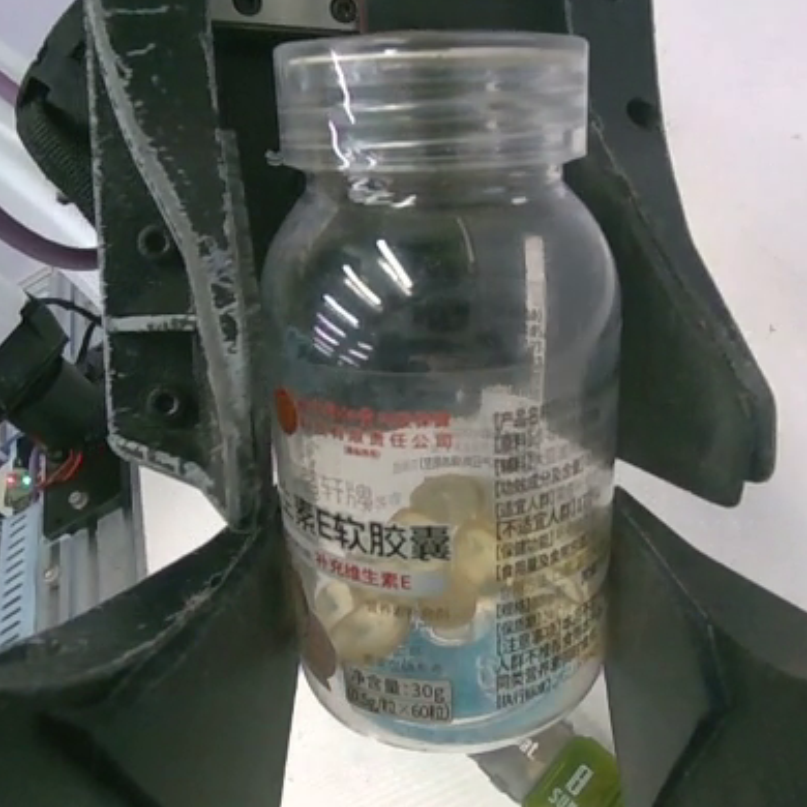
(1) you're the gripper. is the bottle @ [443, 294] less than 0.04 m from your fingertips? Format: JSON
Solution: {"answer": false}
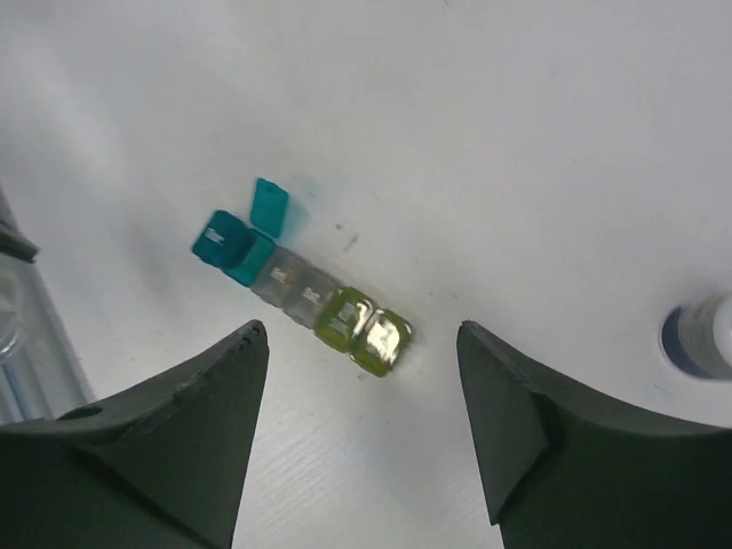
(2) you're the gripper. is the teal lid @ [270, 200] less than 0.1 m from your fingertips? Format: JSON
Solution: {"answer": false}
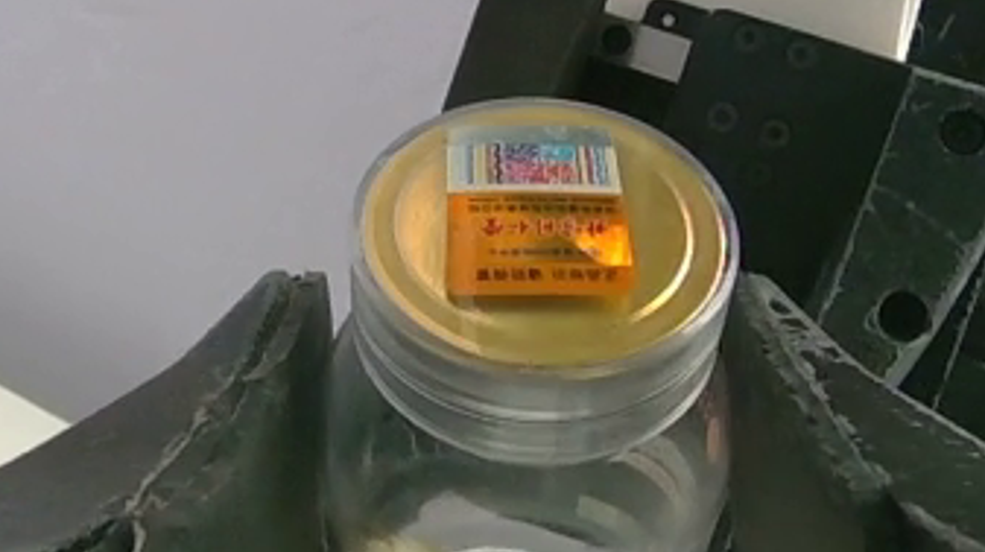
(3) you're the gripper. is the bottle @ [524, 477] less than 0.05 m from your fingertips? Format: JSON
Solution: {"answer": true}
